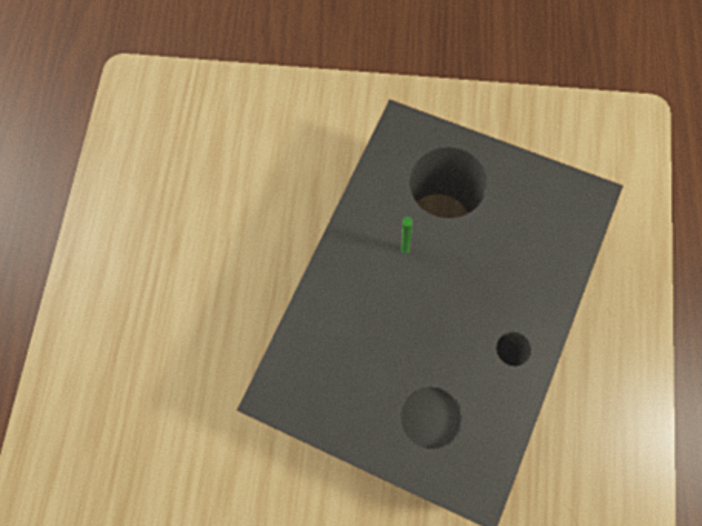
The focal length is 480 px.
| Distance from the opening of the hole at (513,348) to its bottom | 2 cm |
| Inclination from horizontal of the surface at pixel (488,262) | 0 degrees |
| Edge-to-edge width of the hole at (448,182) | 4 cm |
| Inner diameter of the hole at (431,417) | 3 cm |
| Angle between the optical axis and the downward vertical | 18 degrees |
